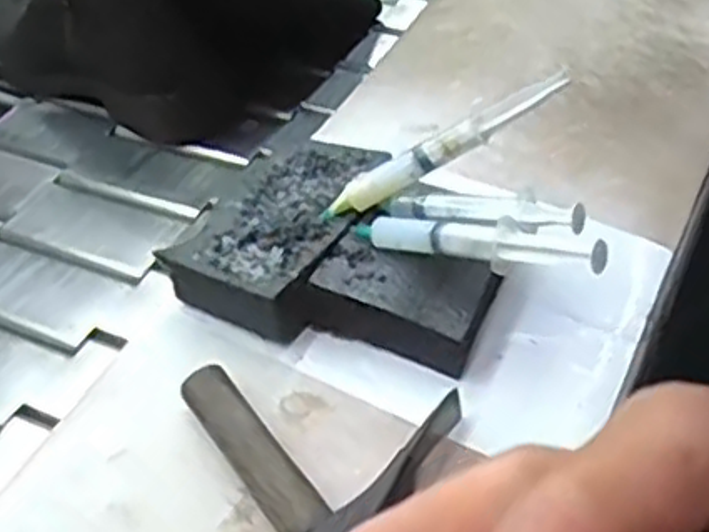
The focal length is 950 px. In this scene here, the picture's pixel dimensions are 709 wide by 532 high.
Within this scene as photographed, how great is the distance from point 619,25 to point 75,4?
1.299 feet

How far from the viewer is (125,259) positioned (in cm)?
65.6

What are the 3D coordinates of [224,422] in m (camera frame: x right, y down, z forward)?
(-0.060, 0.073, 0.451)

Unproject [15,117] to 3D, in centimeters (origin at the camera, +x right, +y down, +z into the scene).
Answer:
(-27.4, -12.1, 79.6)

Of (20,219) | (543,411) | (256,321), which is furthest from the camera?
(20,219)

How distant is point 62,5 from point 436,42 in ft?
0.90

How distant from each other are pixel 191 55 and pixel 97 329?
22.0 cm

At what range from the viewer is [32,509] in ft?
1.47

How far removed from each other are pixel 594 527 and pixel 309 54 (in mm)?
698

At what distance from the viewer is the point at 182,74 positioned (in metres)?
0.70

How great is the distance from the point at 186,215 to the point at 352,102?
0.14 meters

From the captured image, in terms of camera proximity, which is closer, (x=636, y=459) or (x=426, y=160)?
(x=636, y=459)

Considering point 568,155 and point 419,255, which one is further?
point 568,155

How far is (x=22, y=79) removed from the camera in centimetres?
81.0

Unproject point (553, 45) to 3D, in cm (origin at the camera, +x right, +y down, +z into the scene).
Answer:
(14.3, -16.0, 67.4)

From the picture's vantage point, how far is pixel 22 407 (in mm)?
567

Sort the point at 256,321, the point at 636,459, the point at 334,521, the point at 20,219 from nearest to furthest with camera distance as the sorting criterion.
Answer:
1. the point at 636,459
2. the point at 334,521
3. the point at 256,321
4. the point at 20,219

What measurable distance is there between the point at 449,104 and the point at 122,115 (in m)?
0.27

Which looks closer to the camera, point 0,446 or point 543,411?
point 543,411

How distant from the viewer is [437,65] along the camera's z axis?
689mm

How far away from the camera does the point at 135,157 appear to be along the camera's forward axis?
2.406 ft

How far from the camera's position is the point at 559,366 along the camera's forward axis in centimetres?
47.8

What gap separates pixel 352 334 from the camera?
0.50 m
